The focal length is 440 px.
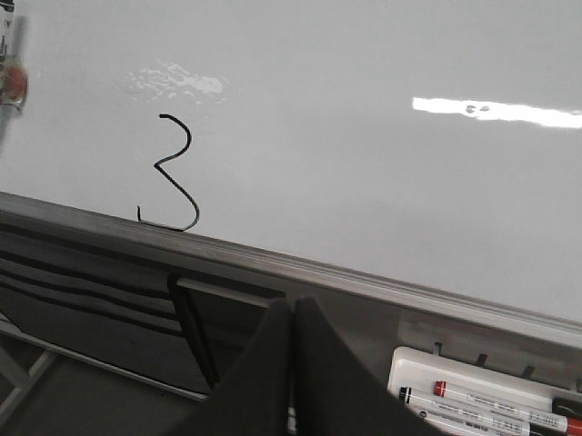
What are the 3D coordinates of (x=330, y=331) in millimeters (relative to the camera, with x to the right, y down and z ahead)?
(7, 26, 93)

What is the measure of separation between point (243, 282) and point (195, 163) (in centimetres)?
15.4

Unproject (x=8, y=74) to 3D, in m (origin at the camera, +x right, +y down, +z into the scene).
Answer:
(-0.254, -0.119, 0.398)

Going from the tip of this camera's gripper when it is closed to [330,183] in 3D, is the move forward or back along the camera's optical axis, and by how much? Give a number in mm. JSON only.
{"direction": "forward", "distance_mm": 218}

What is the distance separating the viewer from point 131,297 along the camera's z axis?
0.544 m

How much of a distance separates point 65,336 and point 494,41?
2.367 ft

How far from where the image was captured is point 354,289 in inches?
13.43

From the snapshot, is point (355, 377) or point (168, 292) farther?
point (168, 292)

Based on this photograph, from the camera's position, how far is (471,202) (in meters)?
0.305

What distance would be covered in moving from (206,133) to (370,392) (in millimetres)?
316

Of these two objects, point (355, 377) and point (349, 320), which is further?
point (349, 320)

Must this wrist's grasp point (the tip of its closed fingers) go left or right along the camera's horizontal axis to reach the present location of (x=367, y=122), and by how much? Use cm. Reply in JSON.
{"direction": "right", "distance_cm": 5.1}

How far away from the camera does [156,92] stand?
0.370m

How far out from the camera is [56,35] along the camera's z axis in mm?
392

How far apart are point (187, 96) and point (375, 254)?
0.640 ft

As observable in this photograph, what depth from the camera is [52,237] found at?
53.2 centimetres

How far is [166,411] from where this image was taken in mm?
1101

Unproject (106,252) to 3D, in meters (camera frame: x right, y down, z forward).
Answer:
(-0.214, 0.051, 0.511)

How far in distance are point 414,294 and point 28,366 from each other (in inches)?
44.68

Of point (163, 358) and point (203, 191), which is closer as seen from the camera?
point (203, 191)

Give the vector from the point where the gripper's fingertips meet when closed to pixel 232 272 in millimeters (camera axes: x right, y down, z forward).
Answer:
(-58, 28, 292)

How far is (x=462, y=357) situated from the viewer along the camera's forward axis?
16.72 inches

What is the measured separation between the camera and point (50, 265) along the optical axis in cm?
56.3

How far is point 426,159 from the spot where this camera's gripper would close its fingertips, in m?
0.222

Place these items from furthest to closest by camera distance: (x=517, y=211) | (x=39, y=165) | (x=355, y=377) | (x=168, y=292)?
(x=168, y=292) → (x=39, y=165) → (x=517, y=211) → (x=355, y=377)

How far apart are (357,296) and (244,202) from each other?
117mm

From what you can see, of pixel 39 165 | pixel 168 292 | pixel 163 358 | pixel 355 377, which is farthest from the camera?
pixel 163 358
